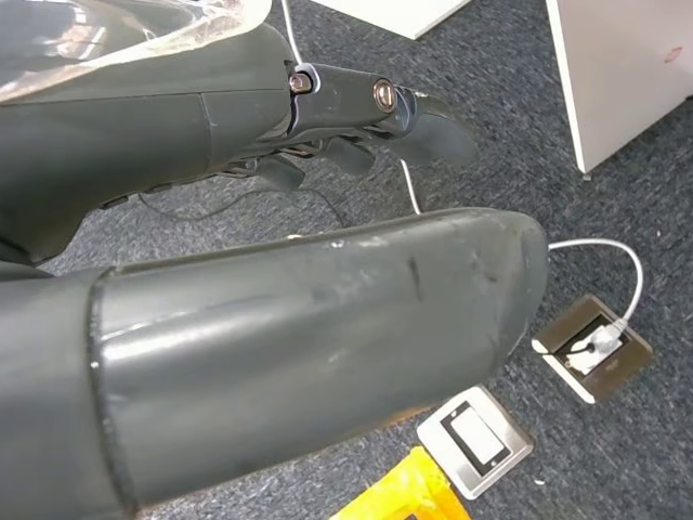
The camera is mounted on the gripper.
If you measured from the camera, would point [527, 53] or point [550, 325] be closer? Answer: point [550, 325]
How far is the metal floor socket at [595, 349] from where the picture was taken? Report lengths in mm. Answer: 645
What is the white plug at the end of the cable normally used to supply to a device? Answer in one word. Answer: Power
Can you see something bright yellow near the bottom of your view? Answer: Yes, something bright yellow.
Compute the depth of point [222, 211] in camera coordinates. Report lengths in mm. Answer: 948
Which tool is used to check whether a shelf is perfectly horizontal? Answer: A spirit level
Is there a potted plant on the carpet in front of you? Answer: No, there is no potted plant in view.
